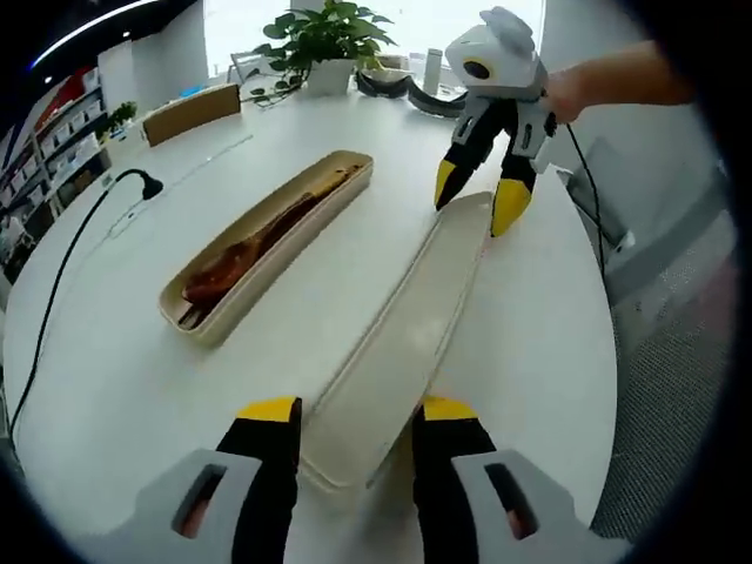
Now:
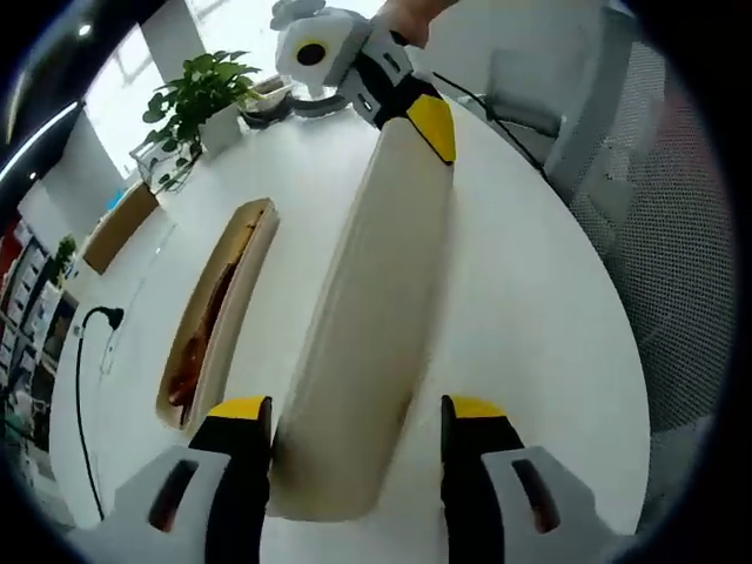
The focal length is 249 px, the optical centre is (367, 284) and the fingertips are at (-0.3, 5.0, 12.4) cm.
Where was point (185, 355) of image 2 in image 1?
[227, 253]
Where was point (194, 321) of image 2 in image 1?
[250, 227]
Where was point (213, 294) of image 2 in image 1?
[283, 213]
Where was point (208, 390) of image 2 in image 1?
[236, 301]
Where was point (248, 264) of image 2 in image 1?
[329, 207]
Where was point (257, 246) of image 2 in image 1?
[344, 195]
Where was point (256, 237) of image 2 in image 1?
[347, 187]
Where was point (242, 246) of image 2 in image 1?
[331, 186]
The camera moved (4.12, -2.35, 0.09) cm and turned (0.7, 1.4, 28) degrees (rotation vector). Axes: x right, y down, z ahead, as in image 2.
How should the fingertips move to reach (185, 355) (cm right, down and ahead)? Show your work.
Same point in image 1: (227, 253)
Lens distortion: too large to triangulate
Estimated depth ≈ 14.8 cm
Right of the camera ≈ -14.0 cm
Down from the camera ≈ 5.5 cm
From the fingertips = (right, down, depth) - fingertips = (-14.0, 5.5, 14.8) - (-0.3, 5.0, 12.4) = (-13.7, 0.5, 2.4) cm
Between the fingers? no
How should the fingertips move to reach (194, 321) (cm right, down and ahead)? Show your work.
Same point in image 1: (250, 227)
Lens distortion: too large to triangulate
Estimated depth ≈ 17.4 cm
Right of the camera ≈ -14.8 cm
Down from the camera ≈ 3.2 cm
From the fingertips = (right, down, depth) - fingertips = (-14.8, 3.2, 17.4) - (-0.3, 5.0, 12.4) = (-14.5, -1.8, 5.0) cm
Between the fingers? no
